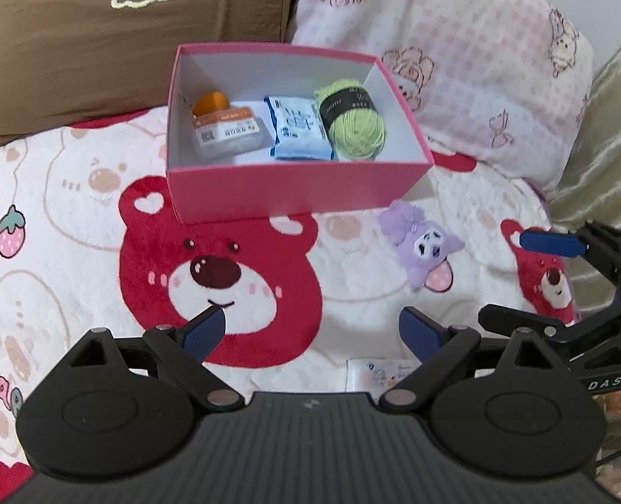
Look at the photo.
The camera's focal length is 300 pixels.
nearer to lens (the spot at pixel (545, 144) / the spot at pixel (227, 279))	the spot at pixel (227, 279)
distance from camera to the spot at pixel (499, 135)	17.5 inches
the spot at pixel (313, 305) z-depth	12.9 inches
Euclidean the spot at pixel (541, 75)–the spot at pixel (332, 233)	19.6 inches
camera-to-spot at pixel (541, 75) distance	14.0 inches
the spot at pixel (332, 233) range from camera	14.6 inches
